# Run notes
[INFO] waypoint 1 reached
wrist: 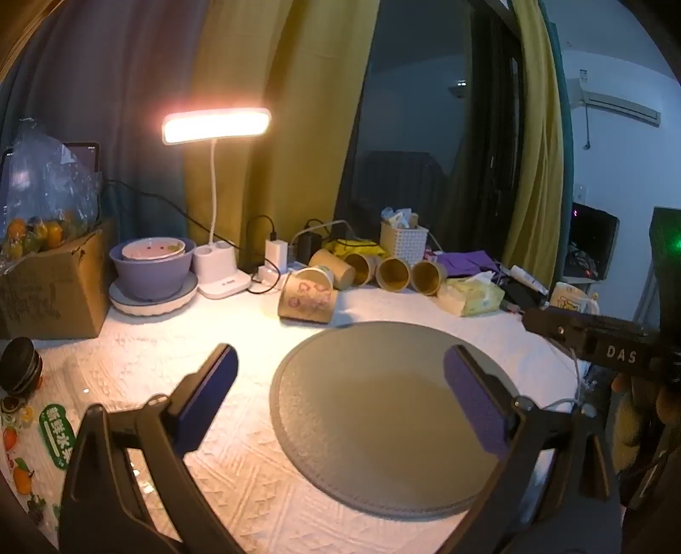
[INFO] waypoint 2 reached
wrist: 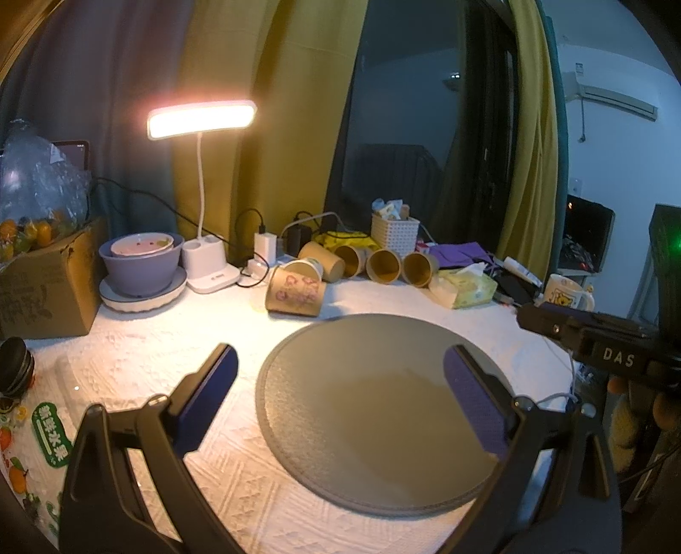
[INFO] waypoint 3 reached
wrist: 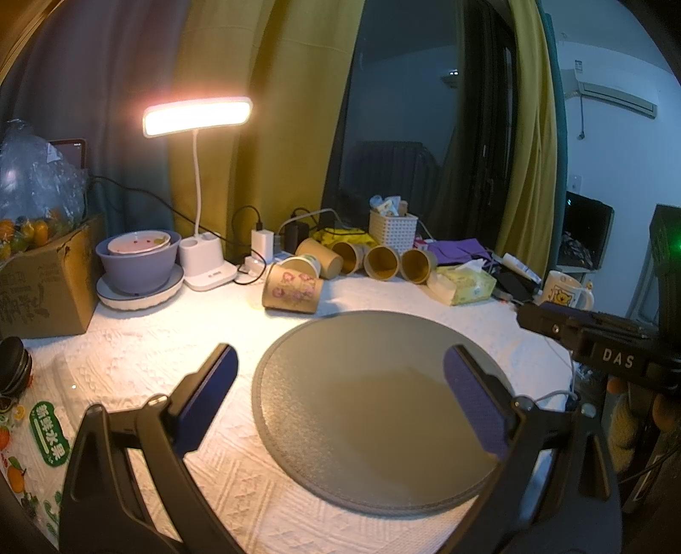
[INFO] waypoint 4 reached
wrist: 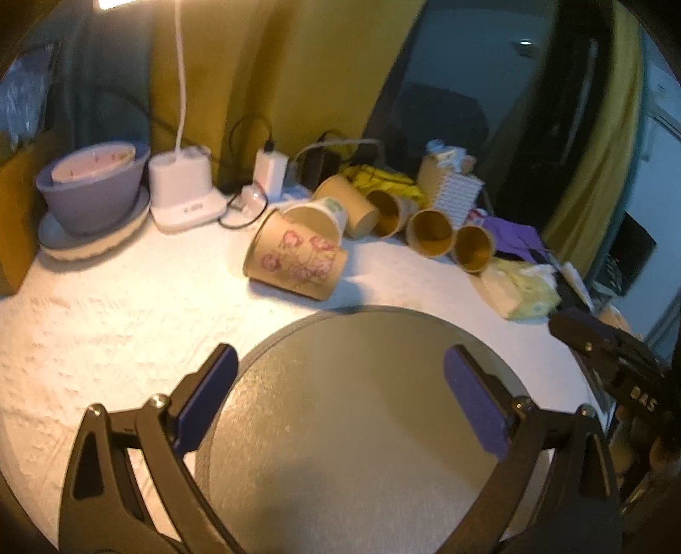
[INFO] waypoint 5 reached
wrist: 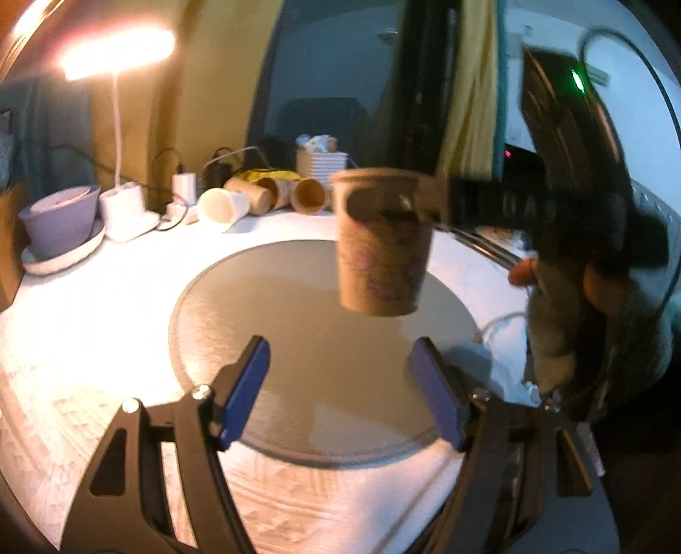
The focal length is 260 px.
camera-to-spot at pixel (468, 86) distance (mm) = 842
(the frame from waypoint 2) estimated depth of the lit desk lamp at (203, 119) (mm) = 266
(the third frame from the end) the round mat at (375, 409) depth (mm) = 237
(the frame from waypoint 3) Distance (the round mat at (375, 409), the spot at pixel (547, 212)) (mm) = 1237
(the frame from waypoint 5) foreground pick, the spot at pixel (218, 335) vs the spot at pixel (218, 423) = spot at pixel (218, 423)
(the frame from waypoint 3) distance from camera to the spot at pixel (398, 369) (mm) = 295
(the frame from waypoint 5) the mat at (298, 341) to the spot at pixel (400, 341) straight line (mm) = 90
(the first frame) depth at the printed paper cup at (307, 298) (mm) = 382
